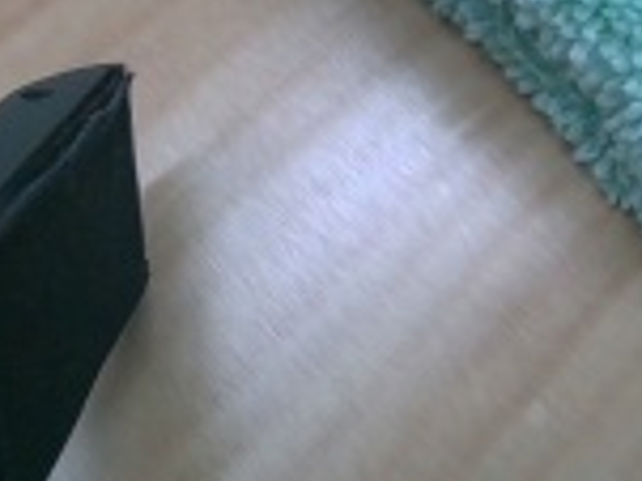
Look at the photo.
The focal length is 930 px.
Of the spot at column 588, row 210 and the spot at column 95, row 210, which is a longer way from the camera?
The spot at column 588, row 210, it's more distant.
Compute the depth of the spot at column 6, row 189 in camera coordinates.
72 mm, roughly.
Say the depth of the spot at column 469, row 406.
It's 102 mm away.
